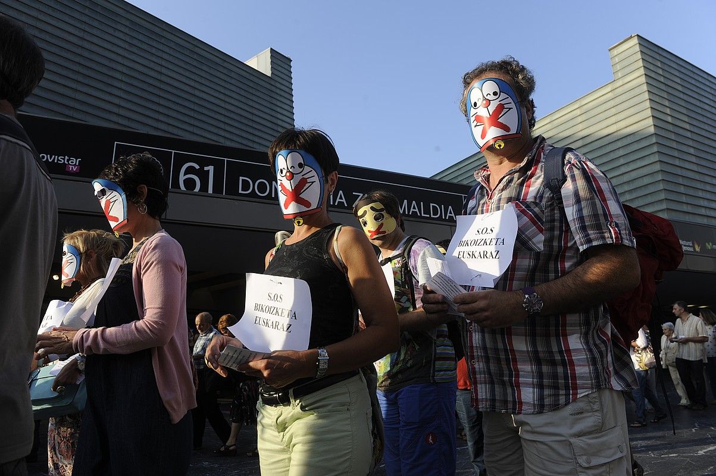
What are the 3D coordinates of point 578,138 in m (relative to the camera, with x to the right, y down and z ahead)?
(8.63, -3.87, 20.11)

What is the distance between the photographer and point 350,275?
1698 millimetres

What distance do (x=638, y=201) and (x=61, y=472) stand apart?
19303 millimetres

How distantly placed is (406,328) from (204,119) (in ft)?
47.9

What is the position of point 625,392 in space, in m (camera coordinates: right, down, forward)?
(0.85, 0.49, 1.65)

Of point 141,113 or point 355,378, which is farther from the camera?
point 141,113

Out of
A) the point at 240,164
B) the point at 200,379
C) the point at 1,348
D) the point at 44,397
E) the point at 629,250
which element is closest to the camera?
the point at 1,348

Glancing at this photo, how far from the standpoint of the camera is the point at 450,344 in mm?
2928

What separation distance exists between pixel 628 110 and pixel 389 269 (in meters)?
18.7

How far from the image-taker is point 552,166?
1709 millimetres

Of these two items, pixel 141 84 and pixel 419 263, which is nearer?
pixel 419 263

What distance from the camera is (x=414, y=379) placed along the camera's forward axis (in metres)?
2.78

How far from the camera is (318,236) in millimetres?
1797

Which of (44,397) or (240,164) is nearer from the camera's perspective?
(44,397)

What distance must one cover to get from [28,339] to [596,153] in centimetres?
2088

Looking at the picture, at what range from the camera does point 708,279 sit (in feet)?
57.6

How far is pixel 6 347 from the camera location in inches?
47.8

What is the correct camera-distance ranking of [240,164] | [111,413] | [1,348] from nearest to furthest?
[1,348], [111,413], [240,164]

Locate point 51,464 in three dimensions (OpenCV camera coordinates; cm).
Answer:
(-157, 116, 264)

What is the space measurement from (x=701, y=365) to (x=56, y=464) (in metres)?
9.95

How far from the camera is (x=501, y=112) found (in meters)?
1.84

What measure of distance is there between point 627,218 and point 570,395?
1.90 ft

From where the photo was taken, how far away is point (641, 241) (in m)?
1.74
